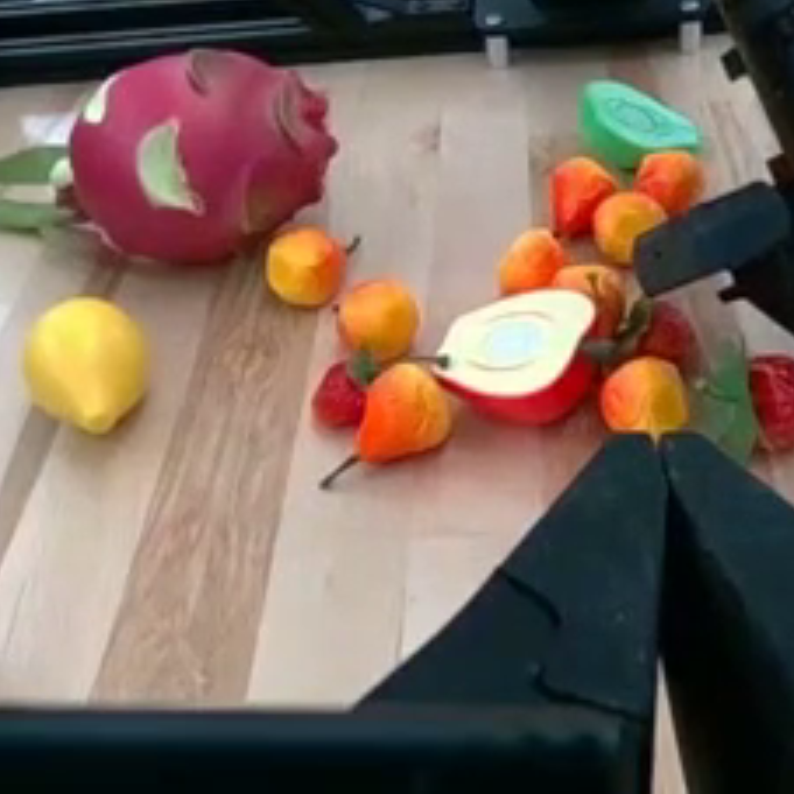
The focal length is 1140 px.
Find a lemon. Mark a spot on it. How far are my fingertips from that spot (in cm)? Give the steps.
Where the fingertips would meet: at (660, 479), depth ≈ 10.9 cm
Lemon: at (85, 337), depth ≈ 40.2 cm
Ahead = object depth - fingertip depth = 40.2 - 10.9 = 29.3 cm
Right of the fingertips ≈ -17.5 cm
Down from the fingertips ≈ 0.0 cm
Distance = √(ahead² + right² + down²) = √(29.3² + (-17.5)² + 0.0²) = 34.1 cm
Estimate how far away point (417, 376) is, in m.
0.391
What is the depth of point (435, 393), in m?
0.390
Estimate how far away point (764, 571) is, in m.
0.074
